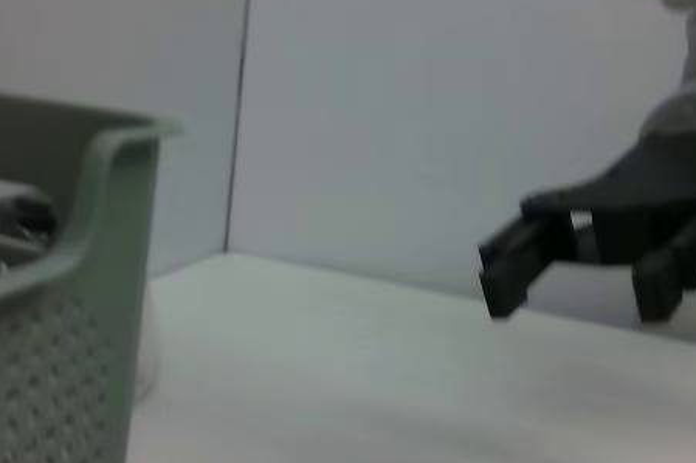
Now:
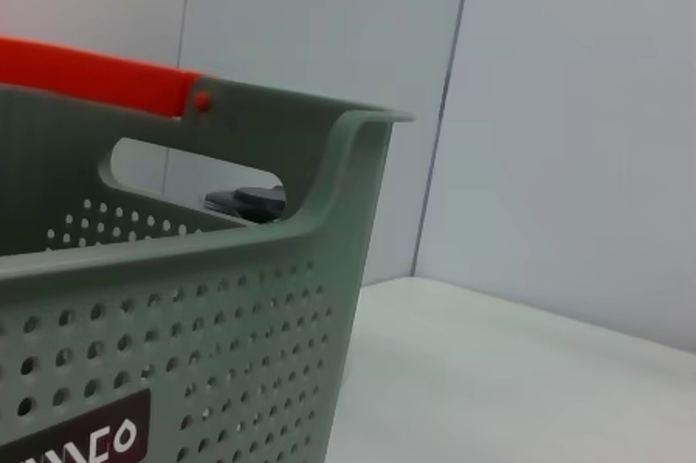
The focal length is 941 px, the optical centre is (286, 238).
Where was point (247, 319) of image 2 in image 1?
[1, 375]
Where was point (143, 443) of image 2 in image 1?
out of view
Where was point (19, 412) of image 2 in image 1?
out of view
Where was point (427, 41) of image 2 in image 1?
[216, 14]
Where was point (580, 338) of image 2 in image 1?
[389, 302]
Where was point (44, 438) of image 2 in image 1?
out of view
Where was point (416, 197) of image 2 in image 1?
[221, 174]
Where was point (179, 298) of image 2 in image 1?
out of view
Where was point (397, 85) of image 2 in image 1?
[190, 63]
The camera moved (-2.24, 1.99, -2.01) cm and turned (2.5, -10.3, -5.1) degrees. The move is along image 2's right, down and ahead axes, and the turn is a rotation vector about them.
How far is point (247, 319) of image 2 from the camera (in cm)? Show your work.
Match in image 1: (1, 375)
Lens distortion: small
Corrected for the turn = (1, 375) rotated by (-2.5, 10.3, 5.1) degrees = (164, 393)
Disparity in x = 164 − 247 = -83 px
Pixels from centre = 164 − 286 = -122 px
Depth = (focal length × move right − pixels from centre × move ahead) / disparity = (941 × (-2.24) − (-122) × (-2.01)) / (-83) = (-2107.84 − 245.22) / (-83) = -2353.06 / (-83) = 28.4 cm
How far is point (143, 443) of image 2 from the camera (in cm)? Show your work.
Match in image 1: out of view, so can't triangulate
Depth ≈ 26.4 cm
